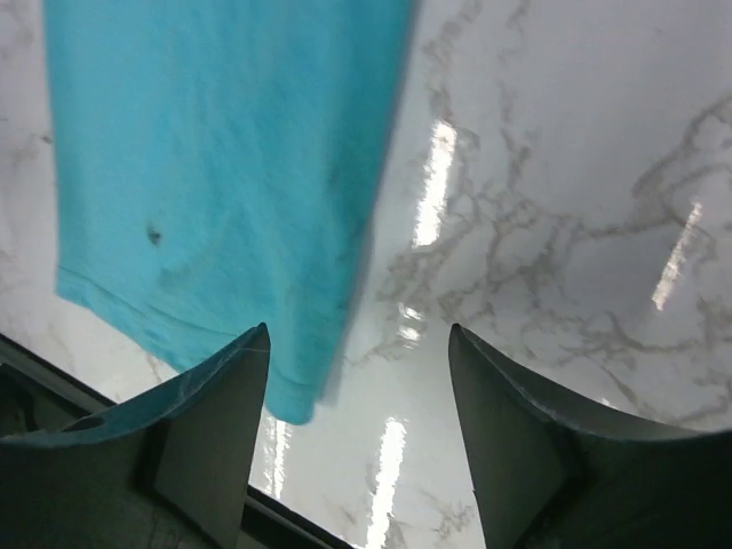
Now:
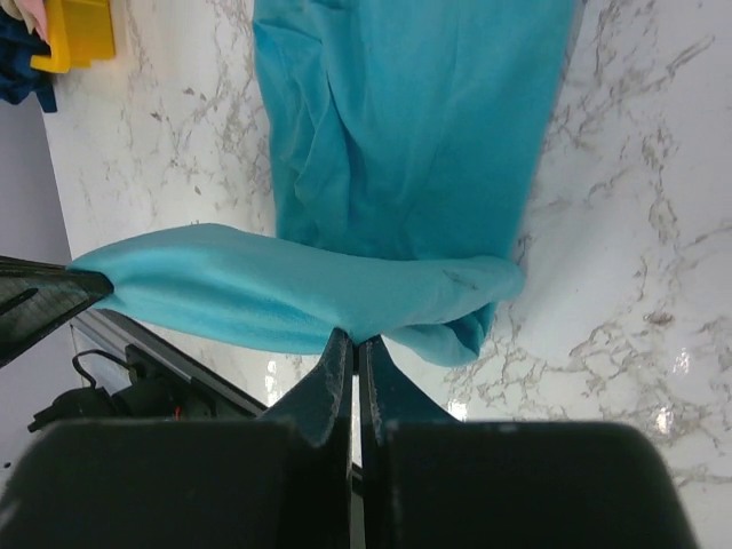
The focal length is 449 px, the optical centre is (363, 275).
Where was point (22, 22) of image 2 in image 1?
out of view
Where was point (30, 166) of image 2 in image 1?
out of view
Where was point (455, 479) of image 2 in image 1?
on the gripper
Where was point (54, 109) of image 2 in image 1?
out of view
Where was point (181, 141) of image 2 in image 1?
out of view
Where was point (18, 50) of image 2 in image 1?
out of view
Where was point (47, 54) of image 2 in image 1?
out of view
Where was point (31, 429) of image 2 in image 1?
out of view
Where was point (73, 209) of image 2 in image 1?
out of view
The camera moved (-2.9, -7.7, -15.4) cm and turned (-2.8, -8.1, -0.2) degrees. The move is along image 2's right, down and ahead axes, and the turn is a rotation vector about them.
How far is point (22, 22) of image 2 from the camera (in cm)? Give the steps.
Match in image 1: out of view, so can't triangulate
Estimated depth ≈ 42.4 cm
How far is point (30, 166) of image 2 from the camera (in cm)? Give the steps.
Match in image 1: out of view, so can't triangulate
Estimated depth ≈ 65.4 cm
